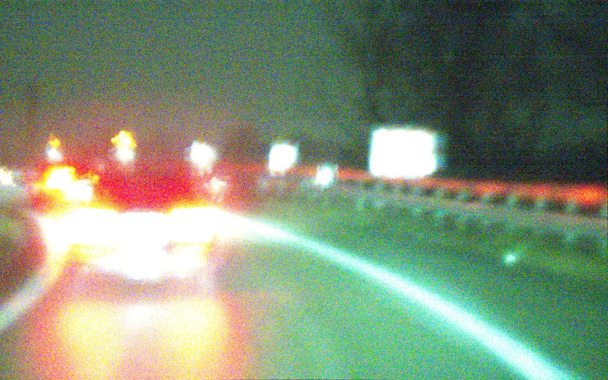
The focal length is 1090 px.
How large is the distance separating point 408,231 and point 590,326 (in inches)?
530

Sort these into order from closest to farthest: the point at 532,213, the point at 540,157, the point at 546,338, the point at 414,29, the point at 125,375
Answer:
the point at 125,375 < the point at 546,338 < the point at 532,213 < the point at 414,29 < the point at 540,157

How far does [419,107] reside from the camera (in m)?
28.1

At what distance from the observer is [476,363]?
334 inches

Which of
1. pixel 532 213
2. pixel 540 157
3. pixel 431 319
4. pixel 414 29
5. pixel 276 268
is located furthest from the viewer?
pixel 540 157

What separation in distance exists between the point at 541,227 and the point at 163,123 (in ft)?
108

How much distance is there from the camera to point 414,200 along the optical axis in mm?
28068

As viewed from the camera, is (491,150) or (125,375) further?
(491,150)

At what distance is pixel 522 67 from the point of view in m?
27.7

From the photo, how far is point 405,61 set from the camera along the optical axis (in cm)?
2793

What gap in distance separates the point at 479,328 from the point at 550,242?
22.7 ft

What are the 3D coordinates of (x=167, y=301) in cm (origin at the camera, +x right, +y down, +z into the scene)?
(-152, 129, 1224)

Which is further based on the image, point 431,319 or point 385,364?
point 431,319

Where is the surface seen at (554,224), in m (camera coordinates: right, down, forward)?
(4.06, 0.61, 17.46)

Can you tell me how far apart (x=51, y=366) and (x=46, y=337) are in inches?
53.3

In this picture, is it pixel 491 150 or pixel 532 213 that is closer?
pixel 532 213

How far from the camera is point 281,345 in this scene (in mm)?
9485

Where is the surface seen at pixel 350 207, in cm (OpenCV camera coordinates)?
(127, 55, 2828)

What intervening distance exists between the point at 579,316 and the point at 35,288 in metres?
6.83

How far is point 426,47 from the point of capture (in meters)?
27.9

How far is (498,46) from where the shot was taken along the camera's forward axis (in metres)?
27.7

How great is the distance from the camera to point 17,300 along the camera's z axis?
1246cm

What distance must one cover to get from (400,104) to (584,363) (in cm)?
1991
